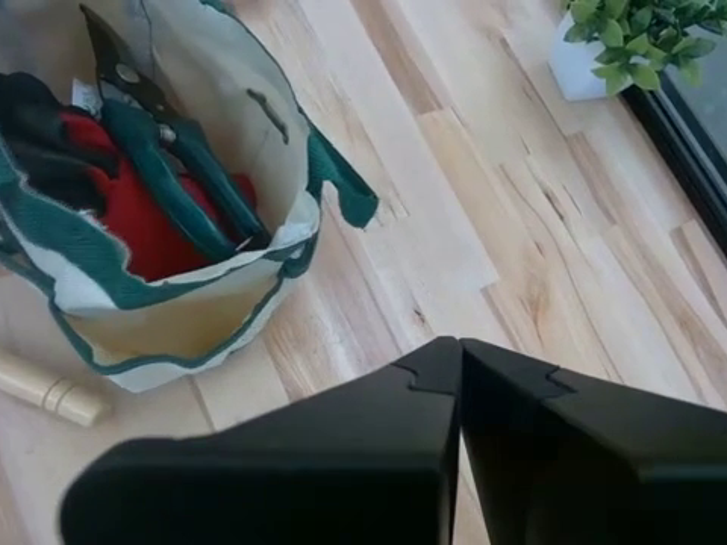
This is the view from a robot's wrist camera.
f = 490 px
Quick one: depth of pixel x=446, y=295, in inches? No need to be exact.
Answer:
around 14 inches
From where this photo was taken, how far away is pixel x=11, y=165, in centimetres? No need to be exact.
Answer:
around 16 centimetres
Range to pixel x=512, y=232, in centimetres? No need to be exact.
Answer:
around 38 centimetres
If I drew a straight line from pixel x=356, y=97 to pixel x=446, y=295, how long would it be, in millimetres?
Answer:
around 172 millimetres
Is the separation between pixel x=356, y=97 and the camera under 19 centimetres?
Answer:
no
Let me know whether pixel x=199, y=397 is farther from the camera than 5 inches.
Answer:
yes
